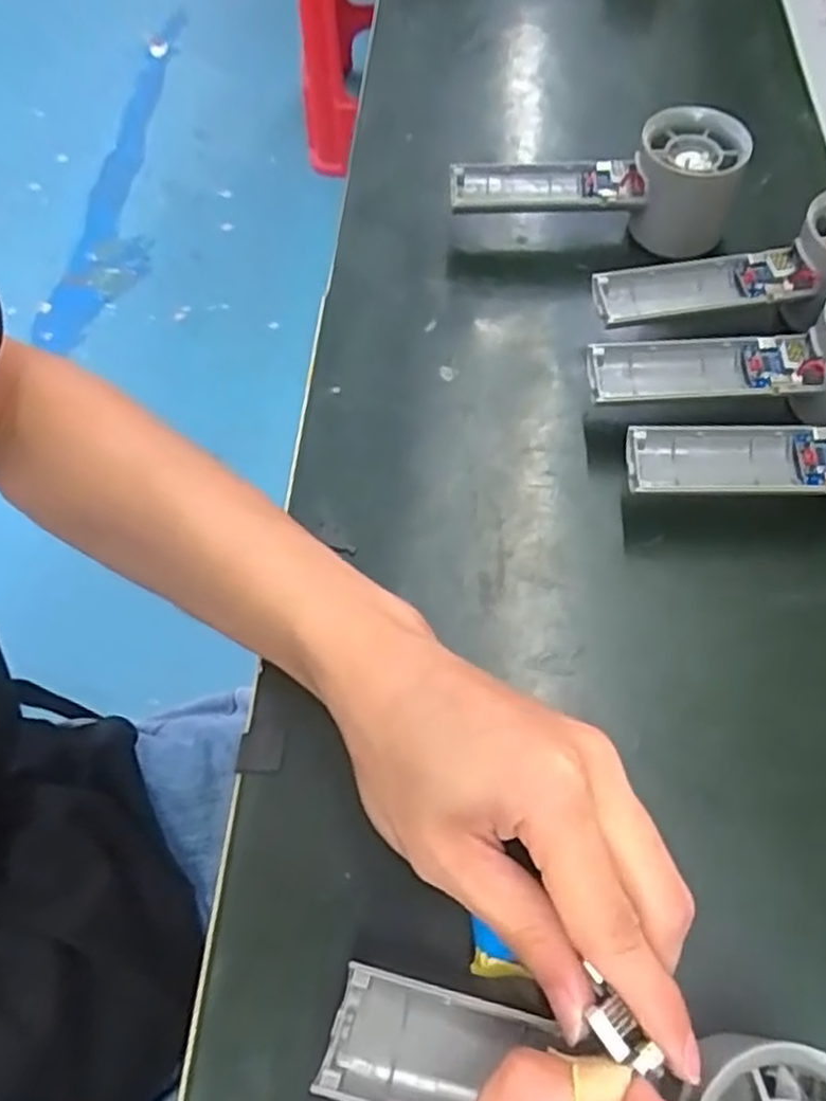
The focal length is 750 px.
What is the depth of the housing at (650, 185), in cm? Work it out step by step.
Endpoints: (451, 166), (725, 225)
Real span ≈ 15.9 cm
Span in the image = sqrt((725 - 451)^2 + (225 - 166)^2) = 280 px
Depth = focal length * real span / span in the image = 750 * 15.9 / 280 = 42.6 cm
